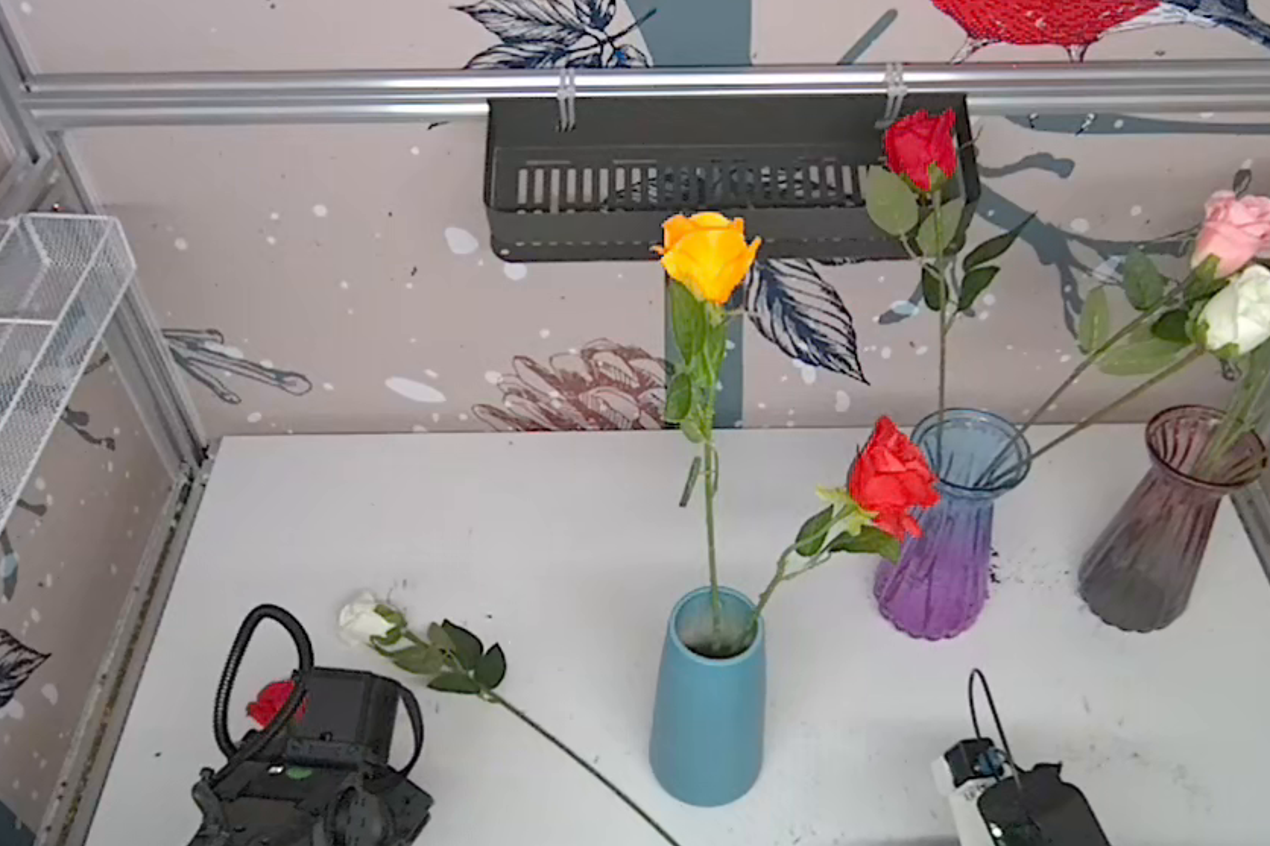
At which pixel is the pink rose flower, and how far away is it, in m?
(1235, 233), 0.775 m
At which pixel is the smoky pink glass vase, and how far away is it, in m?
(1143, 559), 1.014 m
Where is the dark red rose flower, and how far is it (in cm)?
(915, 193), 86.8 cm
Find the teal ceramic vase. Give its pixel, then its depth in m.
(708, 711), 0.853 m
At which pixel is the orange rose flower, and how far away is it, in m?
(702, 255), 0.733 m
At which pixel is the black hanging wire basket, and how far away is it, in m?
(609, 181), 1.104 m
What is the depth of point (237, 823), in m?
0.599
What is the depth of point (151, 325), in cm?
117.1
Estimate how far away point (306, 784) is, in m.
0.645
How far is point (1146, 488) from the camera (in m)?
0.992
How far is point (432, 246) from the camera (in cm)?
110.7
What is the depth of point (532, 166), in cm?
98.0
